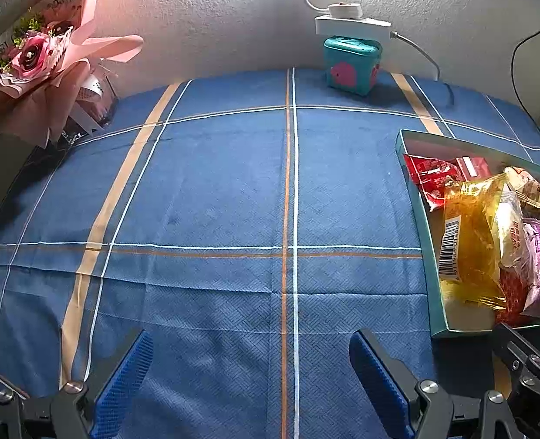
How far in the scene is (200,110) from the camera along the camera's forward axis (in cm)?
38.8

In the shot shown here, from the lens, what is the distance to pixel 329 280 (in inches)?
8.50

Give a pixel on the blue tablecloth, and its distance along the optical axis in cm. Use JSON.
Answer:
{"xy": [207, 221], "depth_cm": 26.3}

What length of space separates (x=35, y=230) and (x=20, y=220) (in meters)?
0.085

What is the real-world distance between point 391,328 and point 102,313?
266 millimetres

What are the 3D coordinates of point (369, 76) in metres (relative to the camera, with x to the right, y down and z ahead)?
(0.155, -0.224, 0.351)

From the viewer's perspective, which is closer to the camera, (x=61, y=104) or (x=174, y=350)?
(x=174, y=350)

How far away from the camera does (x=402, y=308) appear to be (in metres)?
0.195

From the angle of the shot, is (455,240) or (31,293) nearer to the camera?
(455,240)

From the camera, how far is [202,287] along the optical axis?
0.731ft

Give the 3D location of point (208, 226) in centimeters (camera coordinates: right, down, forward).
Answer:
(-6.0, 0.6, 26.0)

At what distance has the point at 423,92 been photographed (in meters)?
0.387

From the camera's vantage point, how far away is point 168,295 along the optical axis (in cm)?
22.1

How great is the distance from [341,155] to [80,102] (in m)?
0.412

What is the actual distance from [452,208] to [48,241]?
46.4 centimetres

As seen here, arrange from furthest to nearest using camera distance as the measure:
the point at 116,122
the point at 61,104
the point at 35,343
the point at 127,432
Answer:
the point at 116,122, the point at 61,104, the point at 35,343, the point at 127,432

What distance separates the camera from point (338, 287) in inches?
8.34

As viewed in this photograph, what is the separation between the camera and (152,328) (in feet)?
0.670
